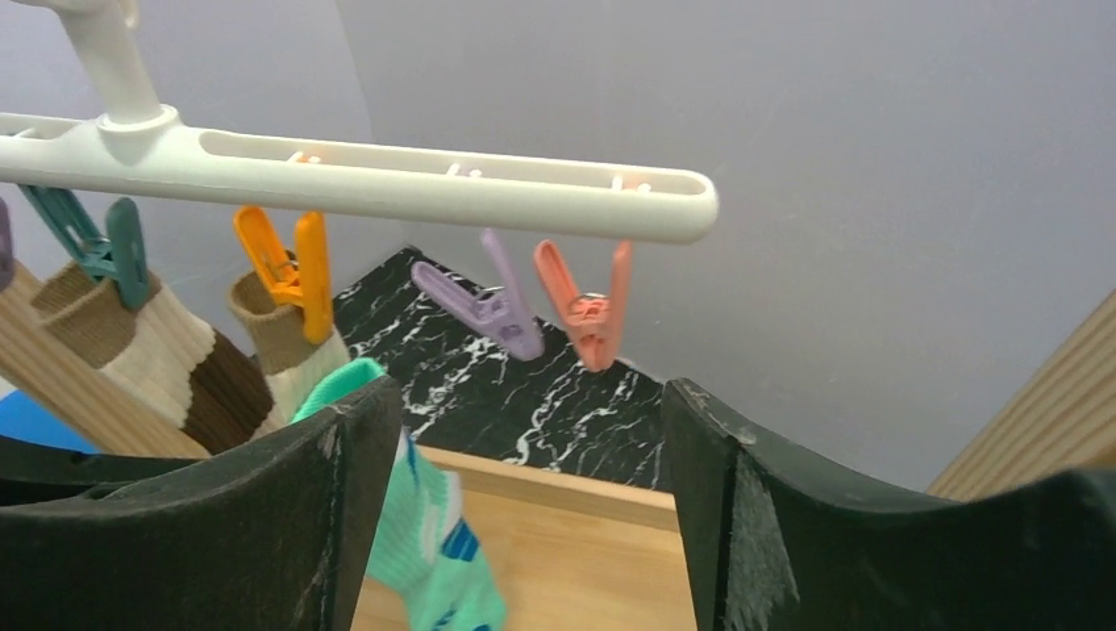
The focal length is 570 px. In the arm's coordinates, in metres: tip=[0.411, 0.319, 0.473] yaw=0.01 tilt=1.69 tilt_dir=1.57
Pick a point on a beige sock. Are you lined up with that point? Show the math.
Beige sock: pixel (173, 362)
Going straight down, the gripper lands: below the picture
Error right in the picture ~ -0.189 m
Error up in the picture ~ 0.100 m
Picture right, in the arm's axes = (cos(yaw), sin(yaw)) = (cos(0.01), sin(0.01)) = (1.000, 0.010)
Picture up, in the arm's axes = (-sin(yaw), cos(yaw)) = (-0.010, 1.000)
Move = error right * picture right + error up * picture up = -0.189 * (1.000, 0.010) + 0.100 * (-0.010, 1.000) = (-0.190, 0.098) m
New position = tip + move = (0.411, 0.319) + (-0.190, 0.098) = (0.221, 0.417) m
Distance to move = sqrt((-0.190)**2 + 0.098**2) = 0.214 m
Lined up (within 0.02 m)? 0.214 >= 0.02, so no
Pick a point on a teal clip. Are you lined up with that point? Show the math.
Teal clip: pixel (109, 257)
Going straight down, the gripper lands: below the picture
Error right in the picture ~ -0.181 m
Error up in the picture ~ 0.099 m
Picture right, in the arm's axes = (cos(yaw), sin(yaw)) = (cos(0.01), sin(0.01)) = (1.000, 0.010)
Picture up, in the arm's axes = (-sin(yaw), cos(yaw)) = (-0.010, 1.000)
Move = error right * picture right + error up * picture up = -0.181 * (1.000, 0.010) + 0.099 * (-0.010, 1.000) = (-0.182, 0.097) m
New position = tip + move = (0.411, 0.319) + (-0.182, 0.097) = (0.229, 0.416) m
Distance to move = sqrt((-0.182)**2 + 0.097**2) = 0.206 m
Lined up (within 0.02 m)? 0.206 >= 0.02, so no
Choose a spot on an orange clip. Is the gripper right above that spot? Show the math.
Orange clip: pixel (296, 281)
Going straight down, the gripper lands: below the picture
Error right in the picture ~ -0.095 m
Error up in the picture ~ 0.079 m
Picture right, in the arm's axes = (cos(yaw), sin(yaw)) = (cos(0.01), sin(0.01)) = (1.000, 0.010)
Picture up, in the arm's axes = (-sin(yaw), cos(yaw)) = (-0.010, 1.000)
Move = error right * picture right + error up * picture up = -0.095 * (1.000, 0.010) + 0.079 * (-0.010, 1.000) = (-0.096, 0.078) m
New position = tip + move = (0.411, 0.319) + (-0.096, 0.078) = (0.315, 0.397) m
Distance to move = sqrt((-0.096)**2 + 0.078**2) = 0.124 m
Lined up (within 0.02 m)? 0.124 >= 0.02, so no
